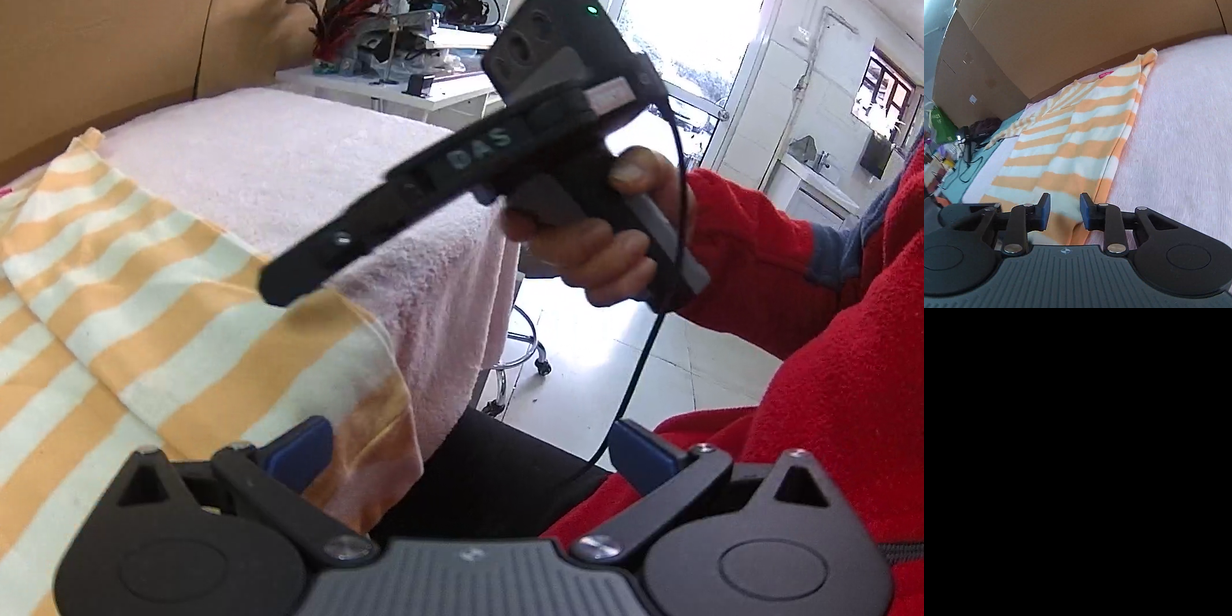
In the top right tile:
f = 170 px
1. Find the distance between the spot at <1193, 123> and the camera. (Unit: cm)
16.6 cm
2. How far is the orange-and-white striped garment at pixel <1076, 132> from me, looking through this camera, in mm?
278 mm
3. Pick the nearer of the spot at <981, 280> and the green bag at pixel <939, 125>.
The spot at <981, 280>
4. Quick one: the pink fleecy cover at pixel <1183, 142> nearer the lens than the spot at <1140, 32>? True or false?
True
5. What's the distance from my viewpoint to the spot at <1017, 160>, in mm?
357 mm
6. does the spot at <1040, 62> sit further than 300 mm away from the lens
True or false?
True
